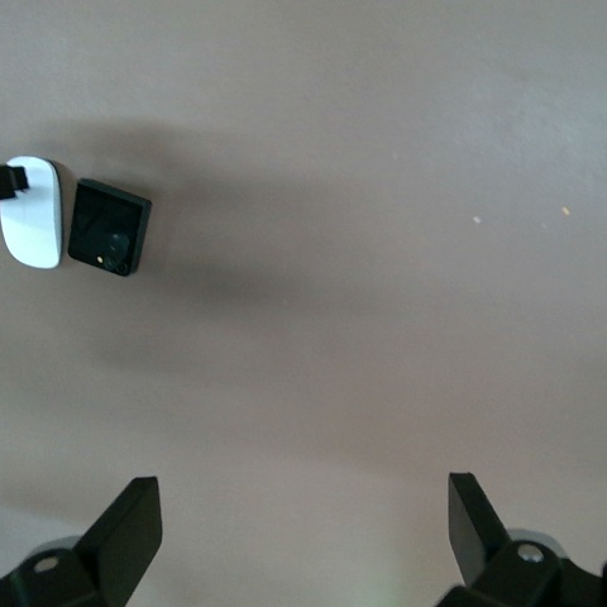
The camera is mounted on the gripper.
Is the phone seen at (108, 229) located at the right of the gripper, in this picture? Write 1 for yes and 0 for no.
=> 0
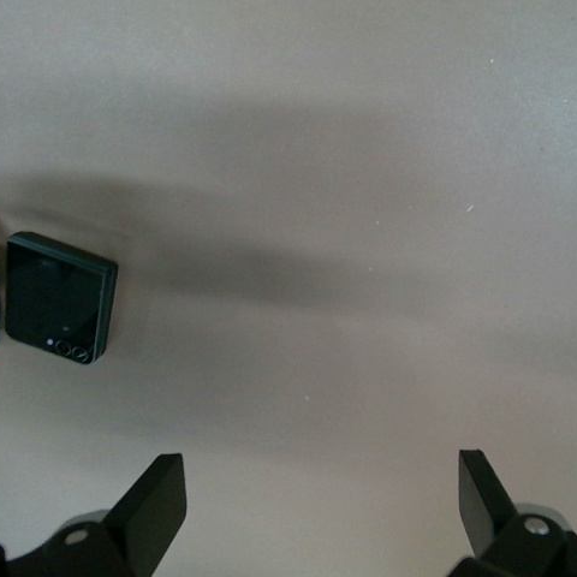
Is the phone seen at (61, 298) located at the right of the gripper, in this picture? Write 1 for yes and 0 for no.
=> 0
